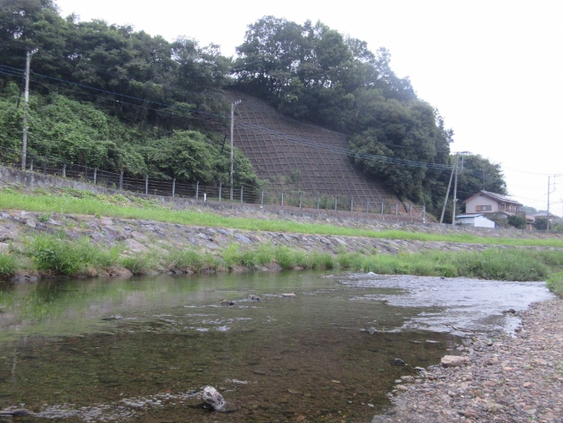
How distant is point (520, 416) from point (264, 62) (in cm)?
4934

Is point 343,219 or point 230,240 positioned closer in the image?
point 230,240

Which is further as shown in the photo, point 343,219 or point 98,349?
point 343,219

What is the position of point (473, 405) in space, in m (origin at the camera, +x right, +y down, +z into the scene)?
(1.40, 1.42, 3.21)

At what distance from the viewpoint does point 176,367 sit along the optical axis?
13.1 feet

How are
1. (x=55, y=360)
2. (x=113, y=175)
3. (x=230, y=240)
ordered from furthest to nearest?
(x=113, y=175) > (x=230, y=240) > (x=55, y=360)

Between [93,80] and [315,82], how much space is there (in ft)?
84.0

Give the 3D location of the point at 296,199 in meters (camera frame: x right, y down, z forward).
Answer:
(1.30, -1.05, 38.32)

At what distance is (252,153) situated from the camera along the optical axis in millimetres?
44484

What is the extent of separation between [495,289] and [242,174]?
2373 centimetres

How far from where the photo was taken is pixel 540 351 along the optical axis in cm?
489

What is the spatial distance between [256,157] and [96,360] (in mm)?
40770

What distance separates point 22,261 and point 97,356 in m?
7.52

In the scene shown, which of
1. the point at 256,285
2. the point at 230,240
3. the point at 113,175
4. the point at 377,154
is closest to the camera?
the point at 256,285

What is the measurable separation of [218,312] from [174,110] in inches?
1251

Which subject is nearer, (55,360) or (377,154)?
(55,360)

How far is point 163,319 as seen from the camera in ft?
20.6

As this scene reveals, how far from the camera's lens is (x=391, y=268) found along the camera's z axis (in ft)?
57.9

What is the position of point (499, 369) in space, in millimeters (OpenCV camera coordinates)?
(2029, 1482, 4130)

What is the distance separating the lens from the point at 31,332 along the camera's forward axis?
5.12 meters

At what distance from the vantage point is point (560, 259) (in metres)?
23.5

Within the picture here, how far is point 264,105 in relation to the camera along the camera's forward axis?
49.9m

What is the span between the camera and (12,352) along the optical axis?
425 cm
